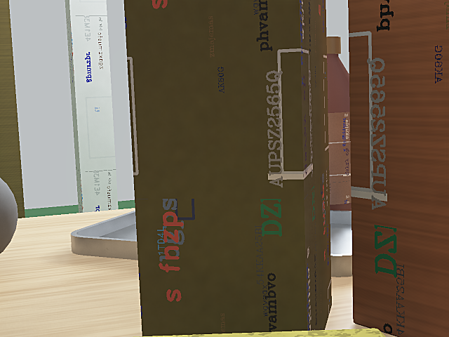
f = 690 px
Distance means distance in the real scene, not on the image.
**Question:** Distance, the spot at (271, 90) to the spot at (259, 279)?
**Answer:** ~6.8 centimetres

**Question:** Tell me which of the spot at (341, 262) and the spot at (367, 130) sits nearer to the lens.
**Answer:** The spot at (367, 130)

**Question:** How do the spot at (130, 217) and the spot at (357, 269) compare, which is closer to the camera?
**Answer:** The spot at (357, 269)

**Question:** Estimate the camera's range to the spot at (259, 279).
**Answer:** ~25.3 centimetres

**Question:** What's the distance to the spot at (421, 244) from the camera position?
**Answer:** ~28.5 centimetres

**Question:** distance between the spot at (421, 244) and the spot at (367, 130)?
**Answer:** ~5.4 centimetres

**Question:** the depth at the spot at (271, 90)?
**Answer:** ~24.3 centimetres

